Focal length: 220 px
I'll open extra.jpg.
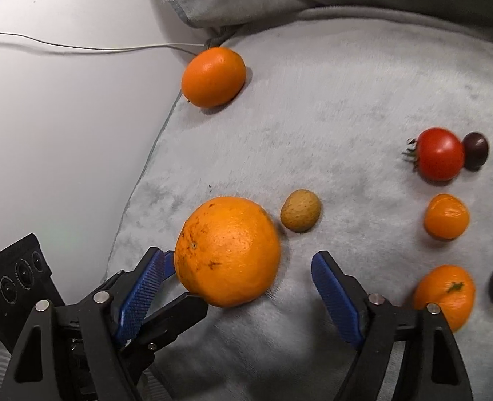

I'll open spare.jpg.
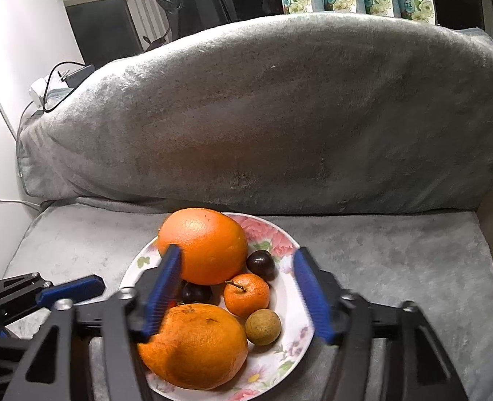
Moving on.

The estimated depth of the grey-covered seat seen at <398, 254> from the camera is 176 mm.
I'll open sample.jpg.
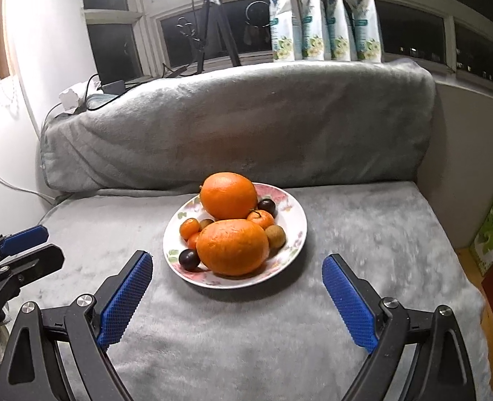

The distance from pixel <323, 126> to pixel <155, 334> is 342 mm.
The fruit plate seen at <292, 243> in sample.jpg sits 246 mm from the camera.
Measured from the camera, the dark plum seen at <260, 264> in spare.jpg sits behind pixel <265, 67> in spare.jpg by 34 mm.
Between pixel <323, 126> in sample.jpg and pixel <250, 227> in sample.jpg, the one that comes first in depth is pixel <250, 227> in sample.jpg.
